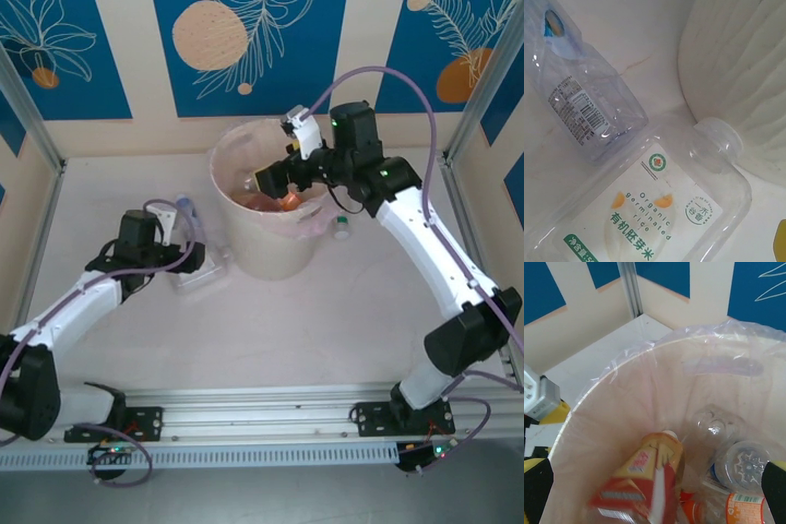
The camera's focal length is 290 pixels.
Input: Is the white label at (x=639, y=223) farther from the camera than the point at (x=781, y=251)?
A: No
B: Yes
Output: B
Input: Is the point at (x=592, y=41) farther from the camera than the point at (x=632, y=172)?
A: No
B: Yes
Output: B
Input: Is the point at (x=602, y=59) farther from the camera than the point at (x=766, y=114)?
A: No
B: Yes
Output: B
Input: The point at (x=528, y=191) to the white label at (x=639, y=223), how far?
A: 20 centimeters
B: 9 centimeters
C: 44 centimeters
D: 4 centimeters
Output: B
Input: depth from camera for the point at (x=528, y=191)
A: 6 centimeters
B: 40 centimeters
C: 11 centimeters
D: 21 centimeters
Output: D
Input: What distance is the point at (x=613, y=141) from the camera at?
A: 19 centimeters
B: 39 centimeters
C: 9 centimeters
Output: A
